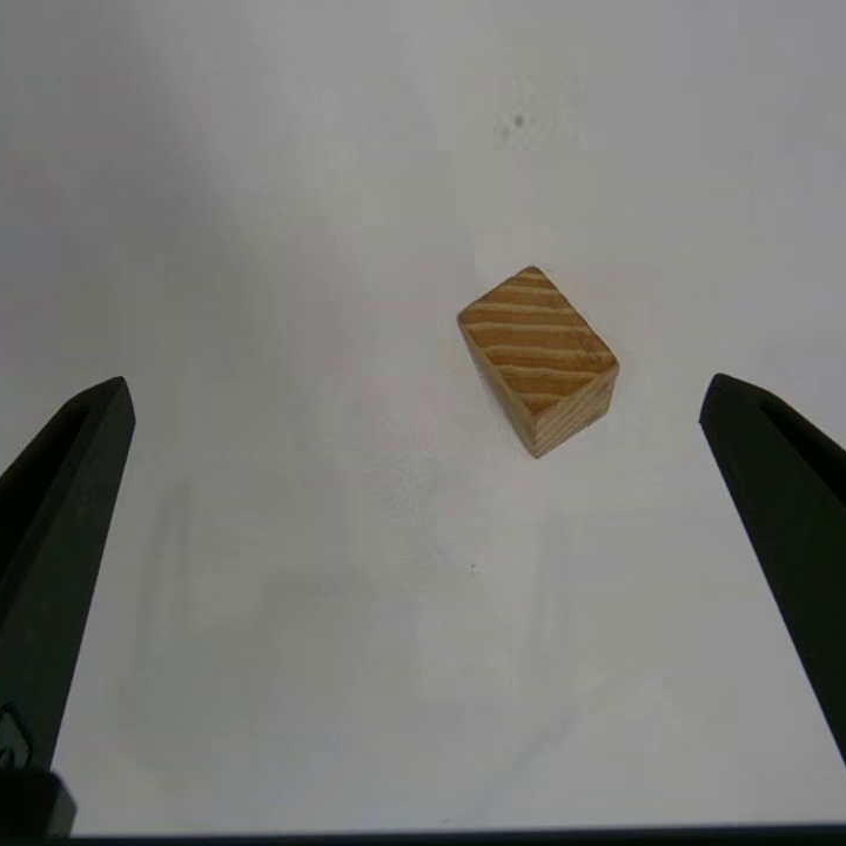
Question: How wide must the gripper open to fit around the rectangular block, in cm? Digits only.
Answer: 2.8

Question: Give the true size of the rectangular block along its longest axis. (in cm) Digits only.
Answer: 4.4

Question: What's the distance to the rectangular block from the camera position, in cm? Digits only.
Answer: 18.7

